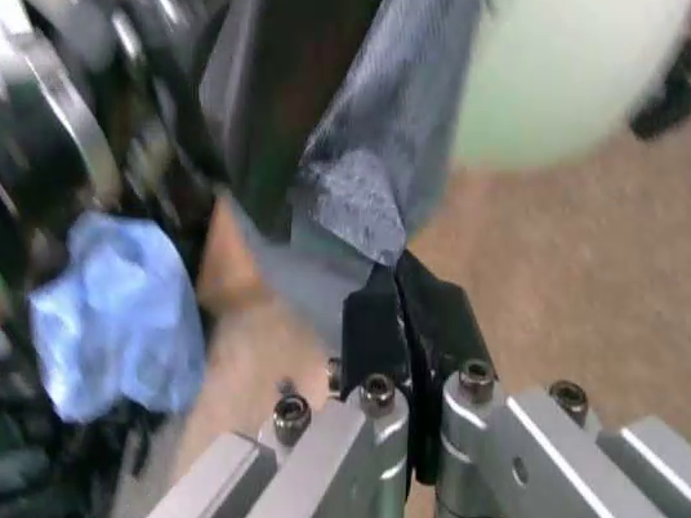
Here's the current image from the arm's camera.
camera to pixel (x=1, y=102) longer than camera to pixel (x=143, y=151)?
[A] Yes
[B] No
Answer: [B] No
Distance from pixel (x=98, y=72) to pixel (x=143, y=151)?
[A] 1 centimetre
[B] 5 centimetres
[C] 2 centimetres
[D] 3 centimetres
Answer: [B] 5 centimetres
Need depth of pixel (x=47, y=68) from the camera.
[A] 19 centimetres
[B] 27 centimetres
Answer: [A] 19 centimetres
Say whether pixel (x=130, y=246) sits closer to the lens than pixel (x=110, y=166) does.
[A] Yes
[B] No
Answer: [B] No
